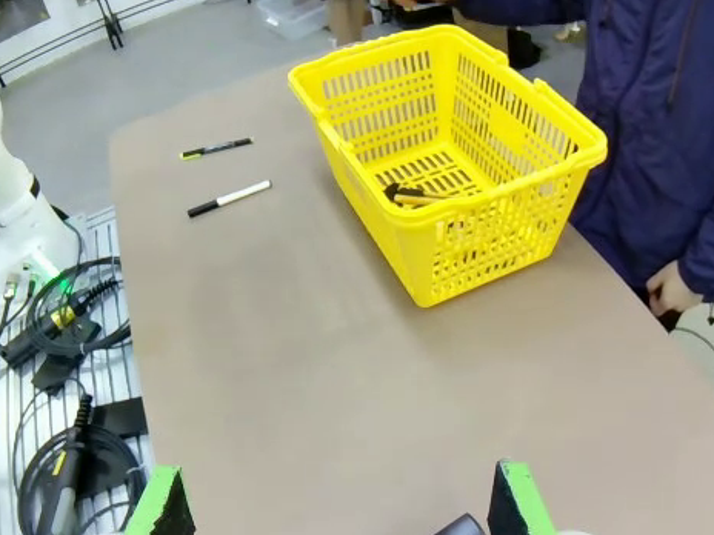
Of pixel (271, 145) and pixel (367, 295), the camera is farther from pixel (271, 145).
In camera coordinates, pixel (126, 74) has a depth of 331.8 centimeters.
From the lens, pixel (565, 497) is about 48.7 centimeters away.
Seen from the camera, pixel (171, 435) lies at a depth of 58.6 centimeters.
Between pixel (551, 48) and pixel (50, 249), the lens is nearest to pixel (50, 249).
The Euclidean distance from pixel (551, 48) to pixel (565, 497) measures 296.5 centimeters.
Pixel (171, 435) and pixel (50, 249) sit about 57.1 centimeters from each other.
